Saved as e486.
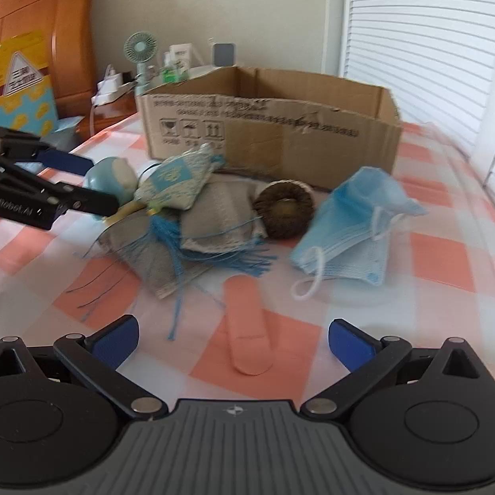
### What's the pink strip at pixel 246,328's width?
Around 0.9in.

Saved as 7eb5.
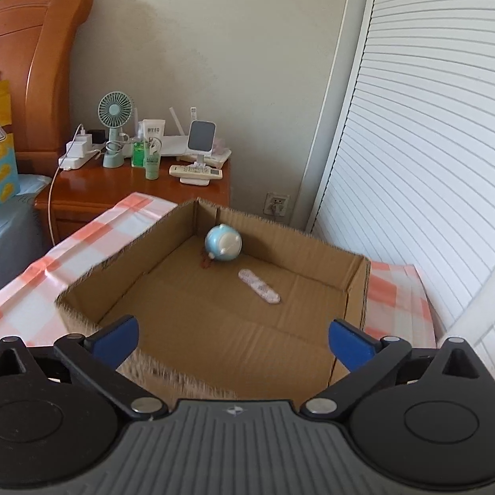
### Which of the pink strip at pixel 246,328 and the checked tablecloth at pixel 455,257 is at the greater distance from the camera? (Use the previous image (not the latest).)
The checked tablecloth.

